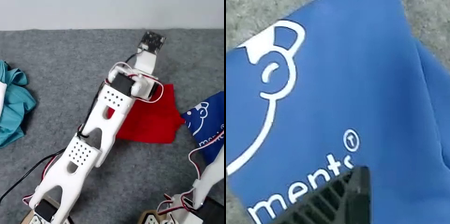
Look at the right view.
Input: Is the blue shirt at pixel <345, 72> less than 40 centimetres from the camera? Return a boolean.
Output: True
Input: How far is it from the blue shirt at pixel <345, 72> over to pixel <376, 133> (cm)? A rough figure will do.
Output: 4 centimetres
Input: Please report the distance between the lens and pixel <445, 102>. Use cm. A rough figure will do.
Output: 25 centimetres
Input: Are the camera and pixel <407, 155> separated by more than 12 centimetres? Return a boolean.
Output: True
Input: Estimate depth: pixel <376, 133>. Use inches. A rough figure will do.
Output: 9 inches
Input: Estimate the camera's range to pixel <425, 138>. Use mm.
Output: 234 millimetres
